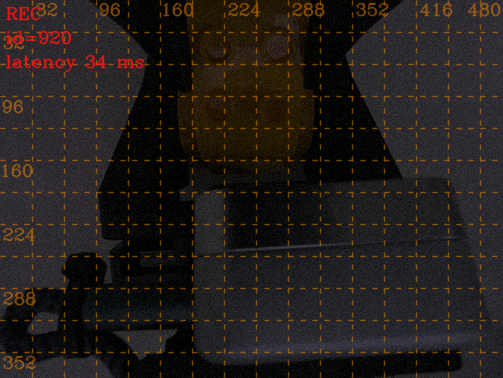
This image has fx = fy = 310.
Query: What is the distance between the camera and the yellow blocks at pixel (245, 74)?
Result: Depth: 8.4 centimeters.
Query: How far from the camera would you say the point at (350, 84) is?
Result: Close to 11.1 centimeters.
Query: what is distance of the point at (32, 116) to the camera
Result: Maybe 14.9 centimeters.
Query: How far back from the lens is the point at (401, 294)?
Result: I'd estimate 5.7 centimeters.
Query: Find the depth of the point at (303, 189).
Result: Roughly 6.2 centimeters from the viewpoint.
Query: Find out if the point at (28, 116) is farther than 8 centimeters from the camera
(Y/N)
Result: Y.
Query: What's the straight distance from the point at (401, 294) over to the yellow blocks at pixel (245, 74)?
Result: approx 6.4 centimeters
